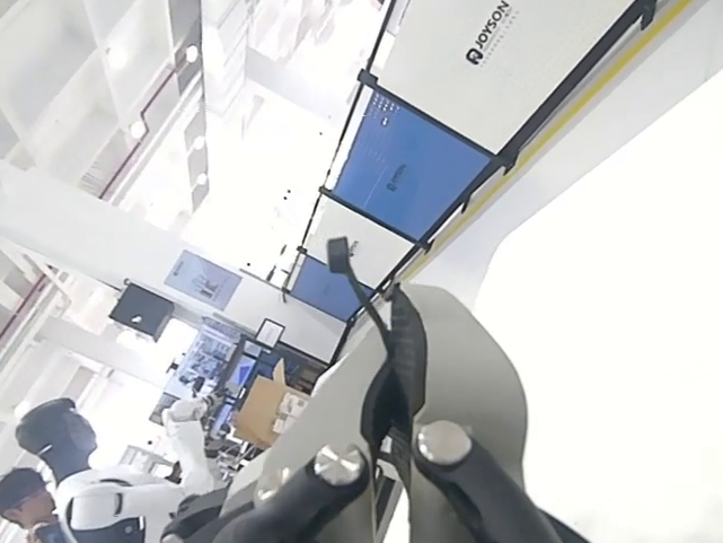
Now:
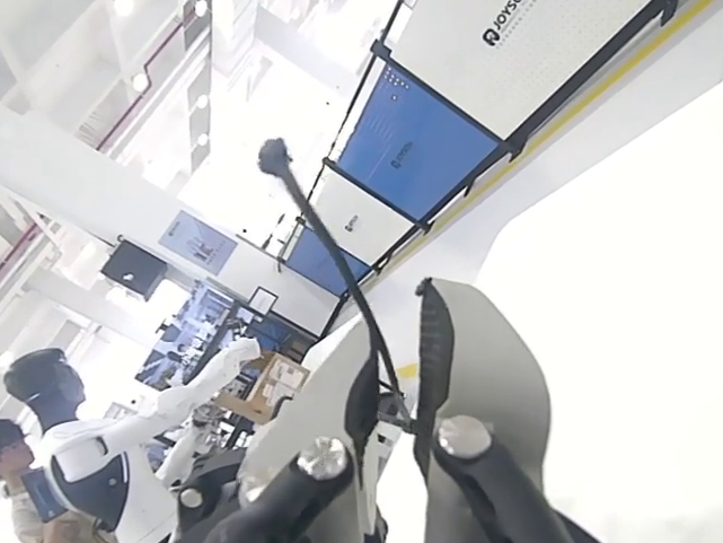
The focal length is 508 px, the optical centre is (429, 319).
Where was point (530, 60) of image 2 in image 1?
[515, 75]
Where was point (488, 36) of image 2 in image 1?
[472, 56]
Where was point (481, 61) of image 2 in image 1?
[466, 80]
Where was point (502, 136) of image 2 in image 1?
[494, 150]
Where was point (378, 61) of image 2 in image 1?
[366, 89]
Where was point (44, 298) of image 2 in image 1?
[56, 346]
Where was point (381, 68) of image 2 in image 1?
[369, 95]
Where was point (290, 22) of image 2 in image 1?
[278, 59]
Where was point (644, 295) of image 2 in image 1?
[647, 297]
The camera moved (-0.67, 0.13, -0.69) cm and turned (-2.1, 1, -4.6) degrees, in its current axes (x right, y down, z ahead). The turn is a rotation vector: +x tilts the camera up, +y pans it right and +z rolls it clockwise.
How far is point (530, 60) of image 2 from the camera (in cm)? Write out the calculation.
In image 1: (515, 75)
Lens distortion: small
Without the rotation = (515, 75) rotated by (2.1, -1, 4.6) degrees = (528, 60)
Parallax in x = 528 - 530 = -2 px, too small to triangulate
Depth ≈ 249.9 cm
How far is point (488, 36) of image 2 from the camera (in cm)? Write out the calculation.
In image 1: (472, 56)
Lens distortion: small
Without the rotation = (472, 56) rotated by (2.1, -1, 4.6) degrees = (486, 36)
Parallax in x = 486 - 488 = -2 px, too small to triangulate
Depth ≈ 247.5 cm
